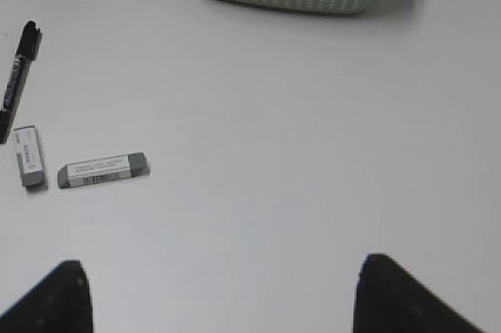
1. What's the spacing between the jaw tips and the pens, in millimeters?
Roughly 393 millimeters.
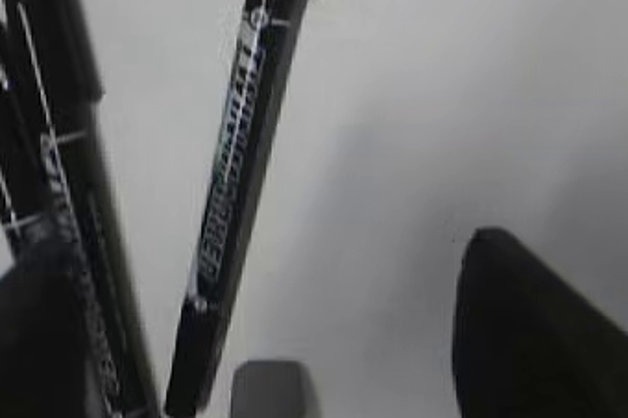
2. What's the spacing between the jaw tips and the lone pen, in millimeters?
Roughly 71 millimeters.
